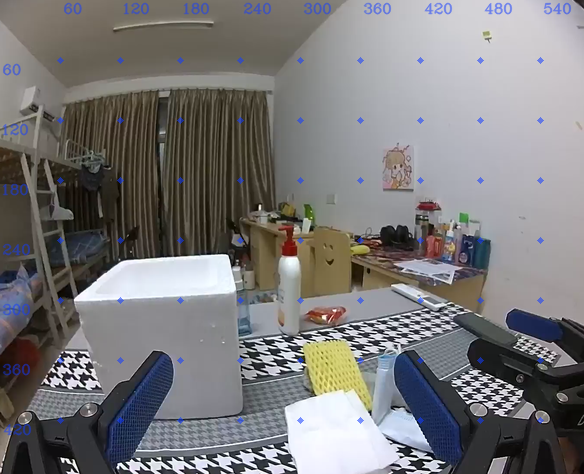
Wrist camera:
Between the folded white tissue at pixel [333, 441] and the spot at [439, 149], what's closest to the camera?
the folded white tissue at pixel [333, 441]
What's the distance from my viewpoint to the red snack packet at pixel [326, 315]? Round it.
21 inches
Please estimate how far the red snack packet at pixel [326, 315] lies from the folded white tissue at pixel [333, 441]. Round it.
13 inches
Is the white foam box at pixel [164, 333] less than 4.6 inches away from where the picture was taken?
nope
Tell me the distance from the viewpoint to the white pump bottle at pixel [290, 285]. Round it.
18 inches
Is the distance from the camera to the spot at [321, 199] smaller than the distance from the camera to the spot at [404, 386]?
nope
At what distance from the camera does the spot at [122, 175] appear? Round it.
126 inches
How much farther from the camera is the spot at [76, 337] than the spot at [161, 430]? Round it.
7 inches
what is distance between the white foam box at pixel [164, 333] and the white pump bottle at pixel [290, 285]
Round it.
10 inches
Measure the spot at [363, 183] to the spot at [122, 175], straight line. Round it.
126 inches
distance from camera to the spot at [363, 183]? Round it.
81 inches
